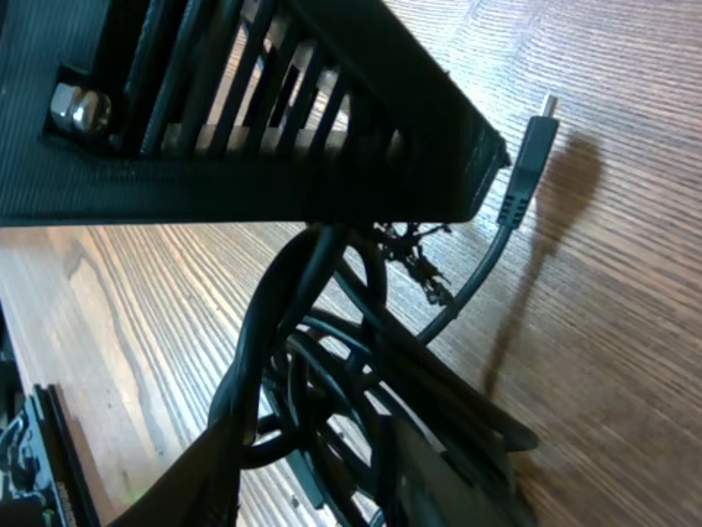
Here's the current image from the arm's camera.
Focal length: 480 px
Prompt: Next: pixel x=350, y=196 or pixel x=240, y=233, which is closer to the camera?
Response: Pixel x=350, y=196

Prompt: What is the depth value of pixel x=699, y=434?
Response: About 16.0 cm

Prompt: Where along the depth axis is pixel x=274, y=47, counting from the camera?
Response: About 7.4 cm

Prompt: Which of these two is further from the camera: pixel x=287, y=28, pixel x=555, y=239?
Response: Pixel x=555, y=239

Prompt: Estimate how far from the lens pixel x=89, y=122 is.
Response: About 6.2 cm

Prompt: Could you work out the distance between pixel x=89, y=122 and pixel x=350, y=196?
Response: About 3.9 cm

